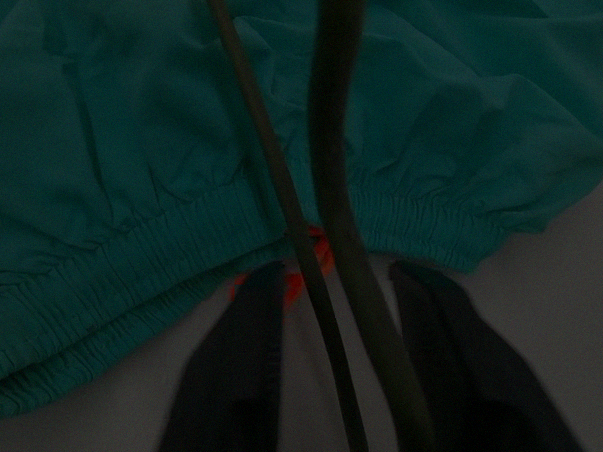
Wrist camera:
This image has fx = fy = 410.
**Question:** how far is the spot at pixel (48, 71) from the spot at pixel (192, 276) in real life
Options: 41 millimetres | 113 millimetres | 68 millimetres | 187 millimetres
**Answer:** 68 millimetres

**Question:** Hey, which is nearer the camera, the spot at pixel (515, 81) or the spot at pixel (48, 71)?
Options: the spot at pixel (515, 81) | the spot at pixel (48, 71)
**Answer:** the spot at pixel (48, 71)

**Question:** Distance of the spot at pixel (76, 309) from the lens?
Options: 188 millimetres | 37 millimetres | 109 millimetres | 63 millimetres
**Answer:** 109 millimetres

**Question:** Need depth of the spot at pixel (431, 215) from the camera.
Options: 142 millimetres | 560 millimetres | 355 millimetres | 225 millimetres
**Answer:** 142 millimetres

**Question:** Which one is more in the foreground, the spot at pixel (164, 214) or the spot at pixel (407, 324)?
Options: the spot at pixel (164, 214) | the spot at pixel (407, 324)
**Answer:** the spot at pixel (407, 324)

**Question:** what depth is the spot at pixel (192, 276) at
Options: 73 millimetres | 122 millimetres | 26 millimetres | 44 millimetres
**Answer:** 122 millimetres

